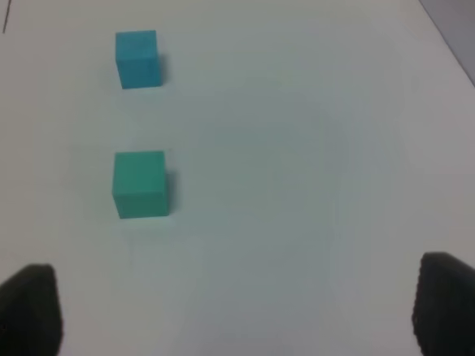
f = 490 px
If you push the blue cube at <137, 58> sideways from its right side, as seen from the camera, does it move away from the gripper or toward the gripper?
away from the gripper
Taking the top-left corner as the origin, which would have the maximum y pixel coordinate, the teal-green cube at <140, 184> or the blue cube at <137, 58>?
the teal-green cube
To put the blue cube at <137, 58> dead centre, is aiming the camera a bit more to the right the correct fix?
no
If a waterline drawn on the image rose steadily from its bottom edge, which of the blue cube at <137, 58> or the teal-green cube at <140, 184> would it reach first?
the teal-green cube
